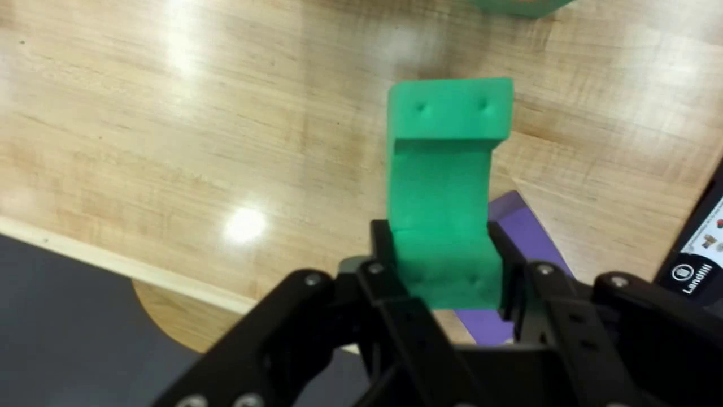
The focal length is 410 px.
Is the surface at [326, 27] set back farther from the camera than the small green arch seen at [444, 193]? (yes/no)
Yes
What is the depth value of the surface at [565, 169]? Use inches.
Depth: 10.8 in.
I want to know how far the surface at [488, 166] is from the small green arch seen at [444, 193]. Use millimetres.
That's roughly 18 mm.
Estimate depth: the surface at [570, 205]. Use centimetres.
Roughly 28.0 cm.
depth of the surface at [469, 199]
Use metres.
The depth is 0.152 m.
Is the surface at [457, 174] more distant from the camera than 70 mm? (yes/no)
Yes
